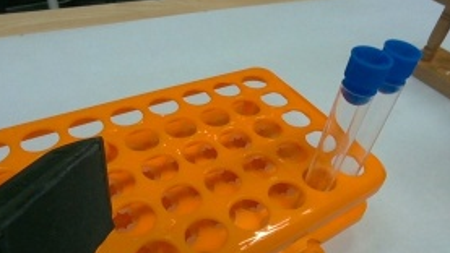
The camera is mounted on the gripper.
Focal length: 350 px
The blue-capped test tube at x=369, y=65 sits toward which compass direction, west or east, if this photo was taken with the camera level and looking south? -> West
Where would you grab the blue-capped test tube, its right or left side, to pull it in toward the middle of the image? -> Left
